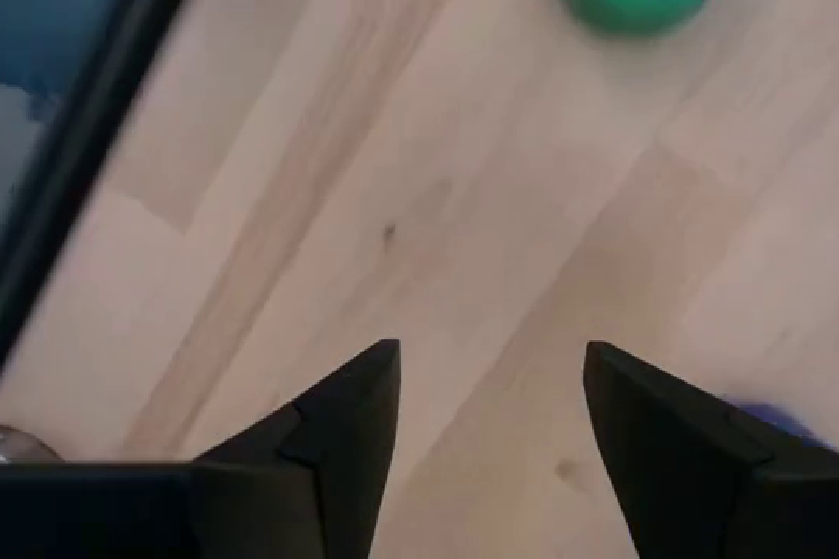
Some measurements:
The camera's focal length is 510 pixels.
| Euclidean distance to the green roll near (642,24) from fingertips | 5 in. |
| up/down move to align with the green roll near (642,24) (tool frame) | 3 in up. |
